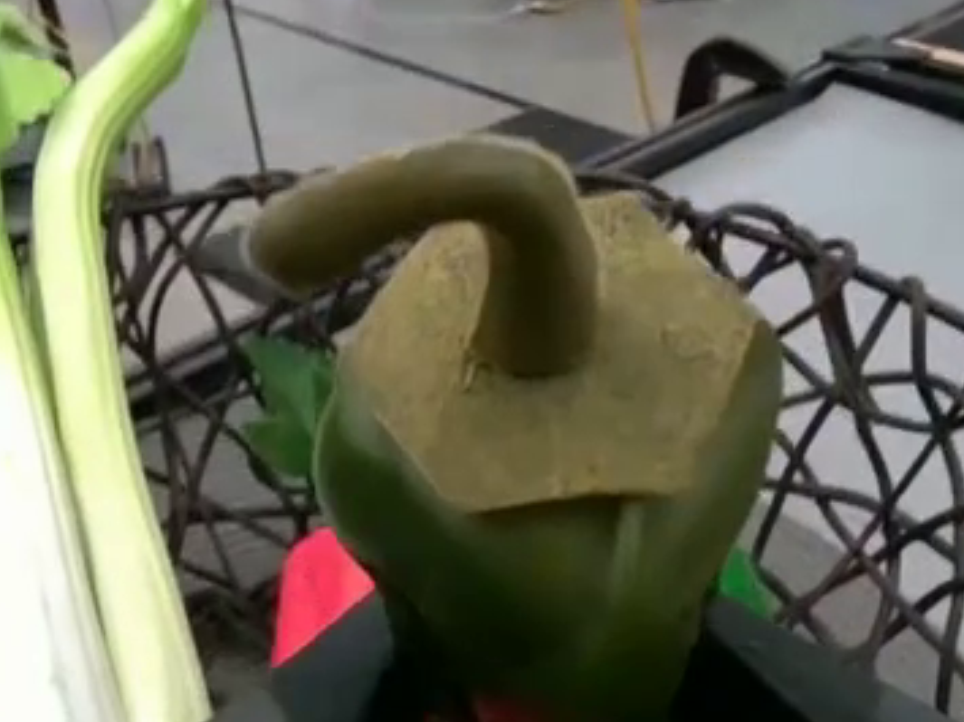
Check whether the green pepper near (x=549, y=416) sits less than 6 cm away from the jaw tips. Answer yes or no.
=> Yes
